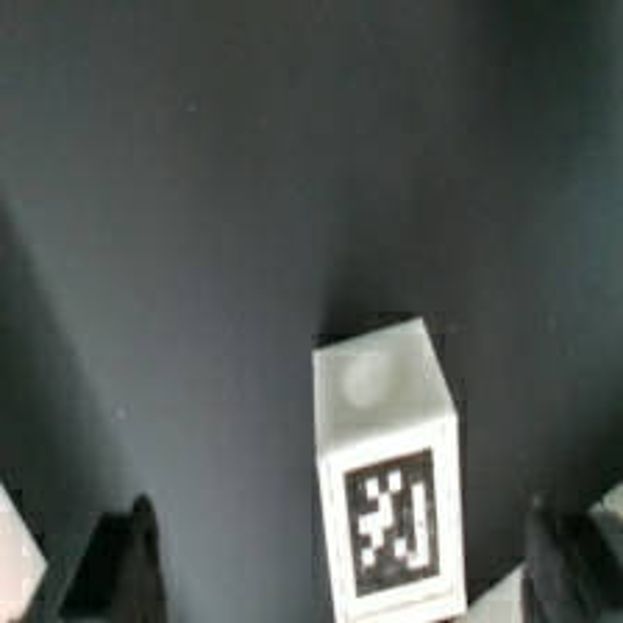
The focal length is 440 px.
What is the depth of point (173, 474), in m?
0.129
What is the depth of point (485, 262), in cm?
11.8
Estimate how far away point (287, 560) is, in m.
0.136
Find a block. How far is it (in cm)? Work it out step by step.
Pixel: (385, 424)
Edge pixels: (319, 475), (458, 469)
Span in pixels = sqrt((458 - 319)^2 + (475 - 469)^2) = 139 px
Actual span ≈ 3.0 cm
Distance from the camera = focal length * actual span / span in pixels = 440 * 3.0 / 139 = 9.5 cm
